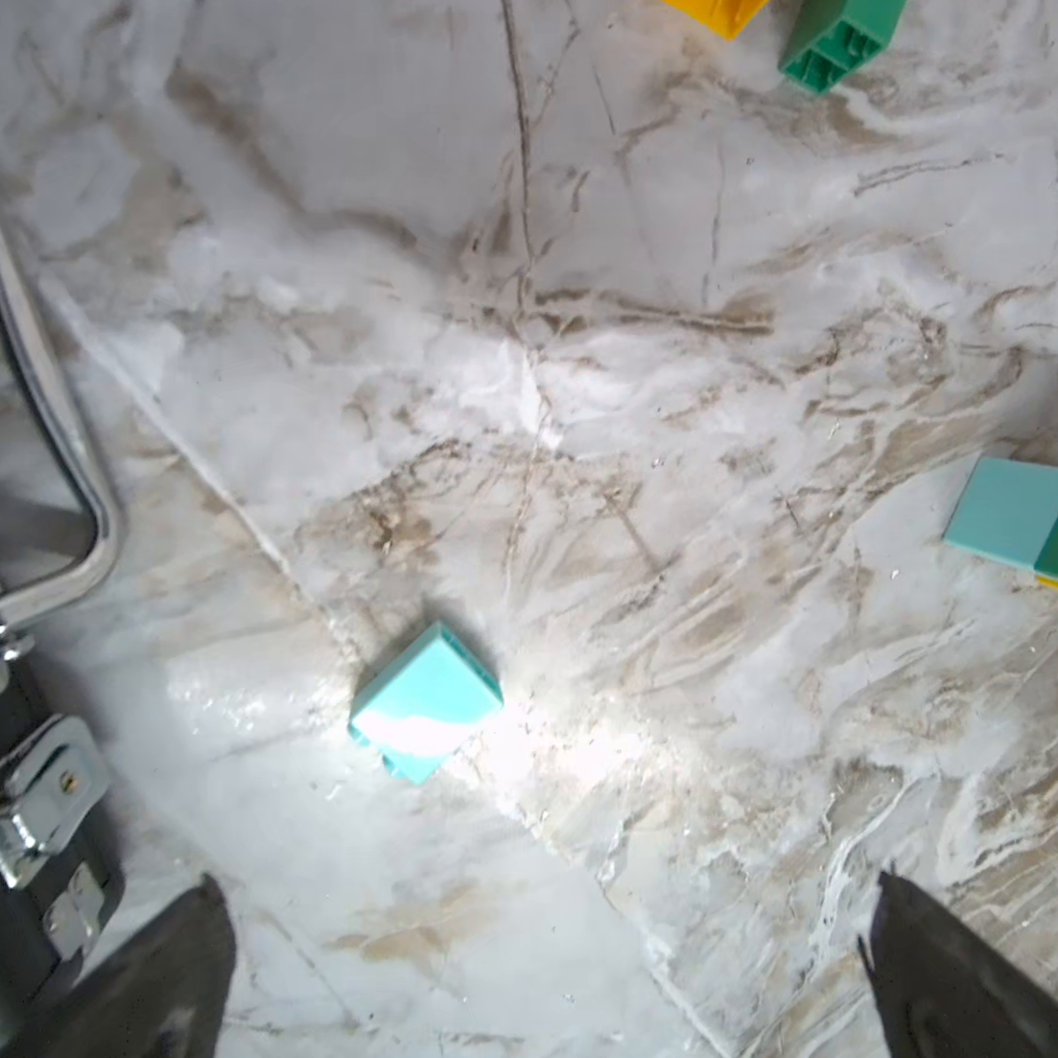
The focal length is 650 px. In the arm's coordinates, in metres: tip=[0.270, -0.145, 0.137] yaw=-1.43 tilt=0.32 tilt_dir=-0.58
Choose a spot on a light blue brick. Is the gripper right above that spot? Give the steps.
Light blue brick: at (427, 697)
Spot straight below the gripper: (468, 619)
Offset right in the picture ~ -0.015 m
Offset up in the picture ~ -0.019 m
Picture right, in the arm's axes = (cos(yaw), sin(yaw)) = (cos(-1.43), sin(-1.43)) = (0.140, -0.990)
Picture up, in the arm's axes = (-sin(yaw), cos(yaw)) = (0.990, 0.140)
Move = offset right * picture right + offset up * picture up = -0.015 * (0.140, -0.990) + (-0.019) * (0.990, 0.140) = (-0.021, 0.012) m
Goal = tip + move = (0.270, -0.145) + (-0.021, 0.012) = (0.249, -0.133) m
Distance to move = sqrt((-0.021)**2 + 0.012**2) = 0.024 m
Lined up (within 0.02 m)? 0.024 >= 0.02, so no
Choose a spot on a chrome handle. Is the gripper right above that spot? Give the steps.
Chrome handle: at (38, 369)
Spot straight below the gripper: (468, 619)
Offset right in the picture ~ -0.114 m
Offset up in the picture ~ 0.076 m
Picture right, in the arm's axes = (cos(yaw), sin(yaw)) = (cos(-1.43), sin(-1.43)) = (0.140, -0.990)
Picture up, in the arm's axes = (-sin(yaw), cos(yaw)) = (0.990, 0.140)
Move = offset right * picture right + offset up * picture up = -0.114 * (0.140, -0.990) + 0.076 * (0.990, 0.140) = (0.059, 0.123) m
Goal = tip + move = (0.270, -0.145) + (0.059, 0.123) = (0.329, -0.022) m
Distance to move = sqrt(0.059**2 + 0.123**2) = 0.136 m
Lined up (within 0.02 m)? 0.136 >= 0.02, so no
